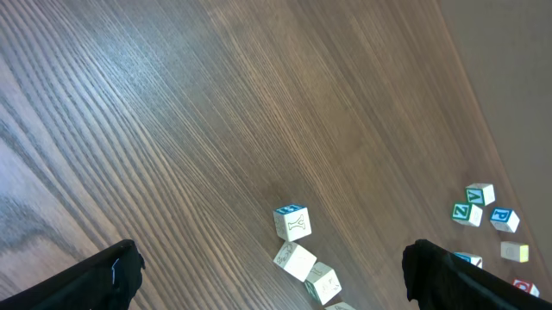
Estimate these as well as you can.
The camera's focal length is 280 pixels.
How should I move, left or right, to get my gripper in line with the animal-marked cube seen at (291, 220)?
(1) left (2) right
Answer: 2
Tell me how much farther the gripper must advance to line up with the animal-marked cube seen at (291, 220).
(1) 7 inches (2) 1 inch (3) 14 inches (4) 3 inches
Answer: 1
